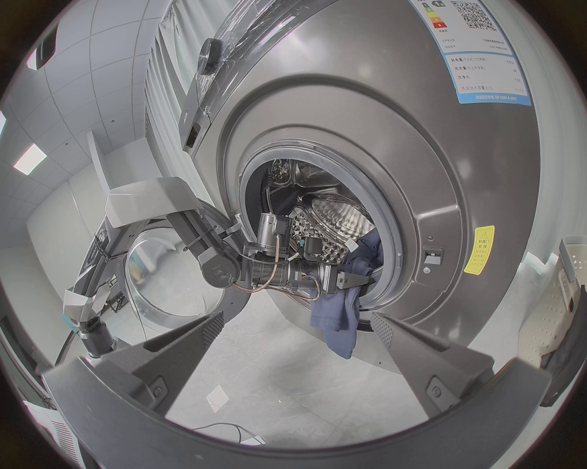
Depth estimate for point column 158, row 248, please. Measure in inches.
Point column 158, row 248 sits about 13.3 in away.

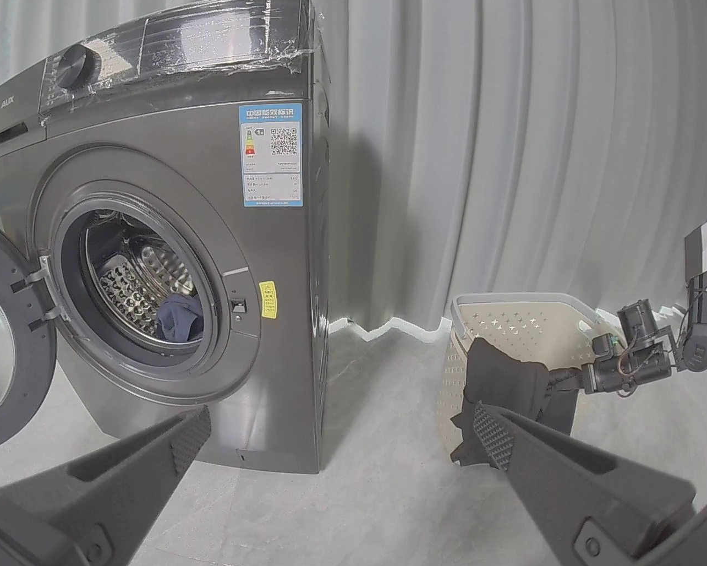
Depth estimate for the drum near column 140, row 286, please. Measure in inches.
The drum near column 140, row 286 sits about 23.8 in away.

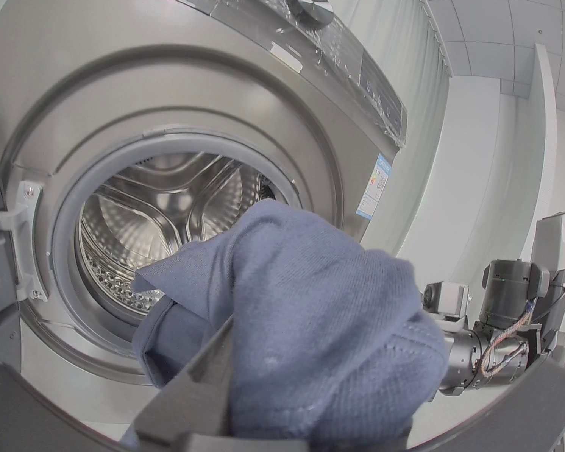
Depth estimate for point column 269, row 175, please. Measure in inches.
Point column 269, row 175 sits about 8.2 in away.

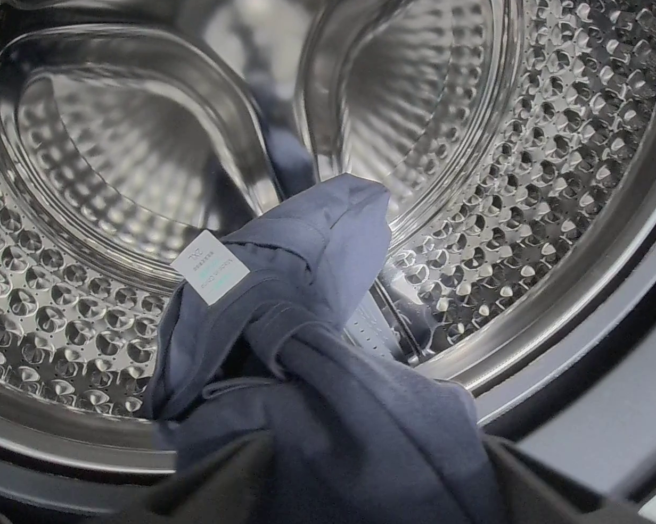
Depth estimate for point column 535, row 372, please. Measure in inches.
Point column 535, row 372 sits about 3.1 in away.

